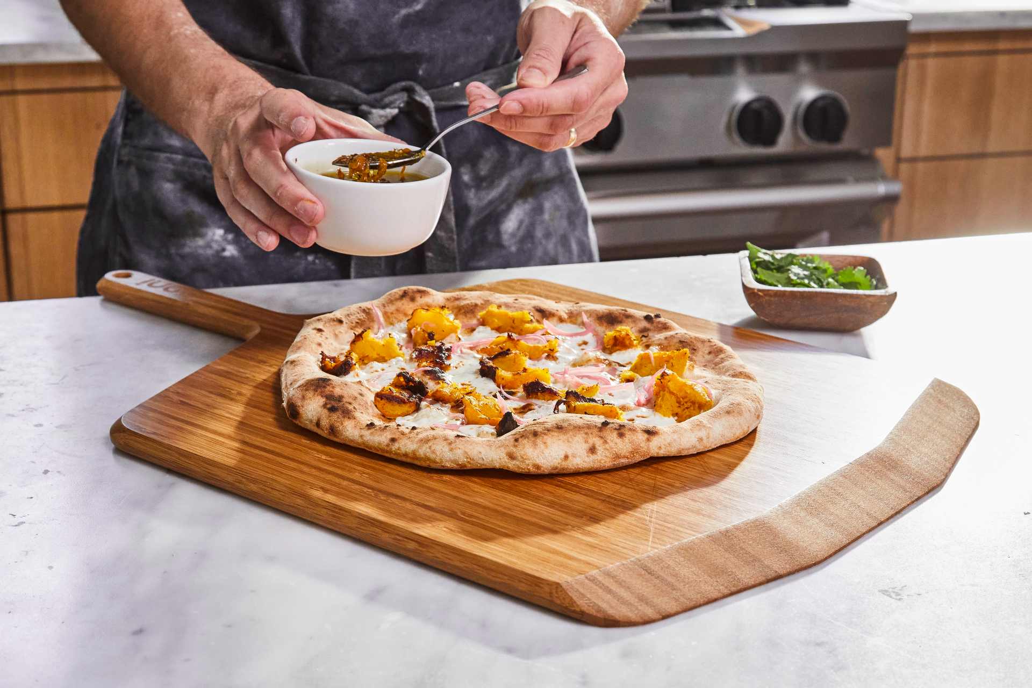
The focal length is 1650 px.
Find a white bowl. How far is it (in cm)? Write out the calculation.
Pixel: (371, 202)
Edges: (284, 159), (437, 219)
Span in pixels = sqrt((437 - 284)^2 + (219 - 159)^2) = 164 px
Actual span ≈ 10.1 cm
Depth = focal length * actual span / span in pixels = 1650 * 10.1 / 164 = 101.6 cm
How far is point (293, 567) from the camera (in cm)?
90.0
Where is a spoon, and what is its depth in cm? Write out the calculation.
Pixel: (422, 152)
Edges: (337, 166), (585, 67)
Span in pixels = sqrt((585 - 337)^2 + (166 - 67)^2) = 267 px
Actual span ≈ 17.0 cm
Depth = focal length * actual span / span in pixels = 1650 * 17.0 / 267 = 105.1 cm
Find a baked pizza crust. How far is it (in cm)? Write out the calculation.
Pixel: (528, 439)
Edges: (280, 378), (762, 407)
Span in pixels = sqrt((762 - 280)^2 + (407 - 378)^2) = 483 px
Actual span ≈ 29.4 cm
Depth = focal length * actual span / span in pixels = 1650 * 29.4 / 483 = 100.4 cm
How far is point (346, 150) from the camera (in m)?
1.07
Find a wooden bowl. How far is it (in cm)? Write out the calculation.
Pixel: (818, 300)
Edges: (746, 298), (895, 300)
Span in pixels = sqrt((895 - 746)^2 + (300 - 298)^2) = 149 px
Actual span ≈ 10.5 cm
Depth = focal length * actual span / span in pixels = 1650 * 10.5 / 149 = 116.3 cm
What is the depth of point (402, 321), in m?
1.18
